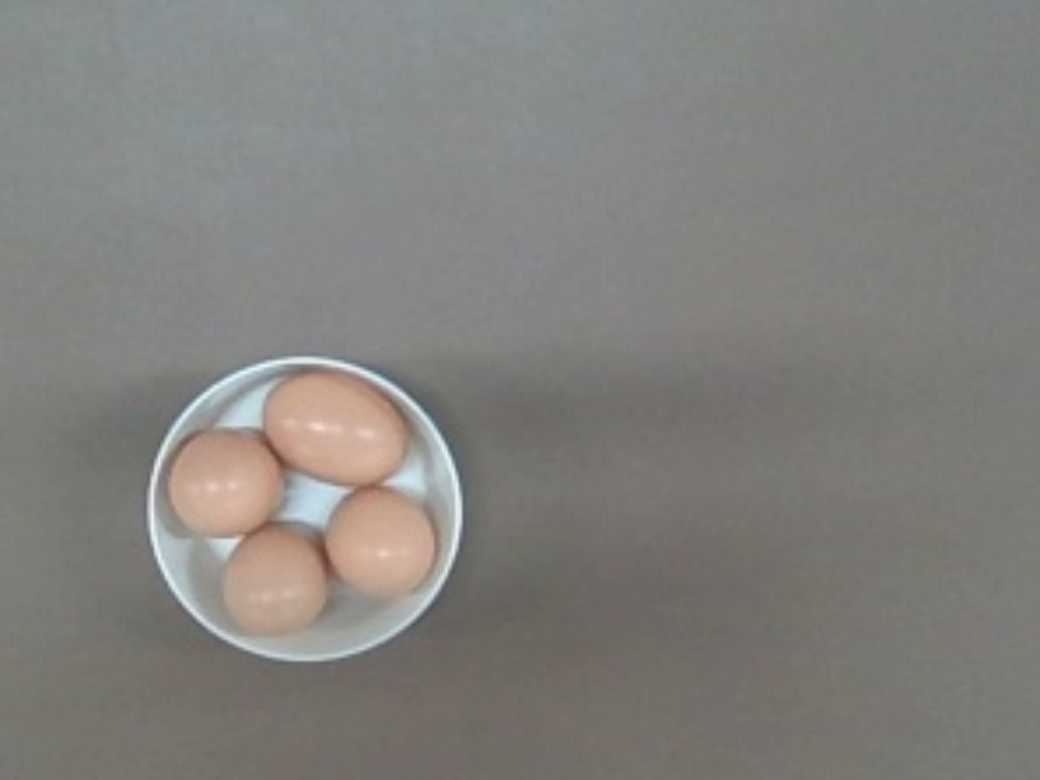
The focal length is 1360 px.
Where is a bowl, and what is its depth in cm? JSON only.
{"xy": [190, 561], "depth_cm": 53.4}
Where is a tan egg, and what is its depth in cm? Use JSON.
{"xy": [379, 533], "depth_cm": 51.6}
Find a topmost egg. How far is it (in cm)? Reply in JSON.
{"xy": [330, 421], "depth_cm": 51.5}
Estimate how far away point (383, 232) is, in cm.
54.0
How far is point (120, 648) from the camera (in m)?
0.573
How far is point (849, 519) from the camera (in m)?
0.567
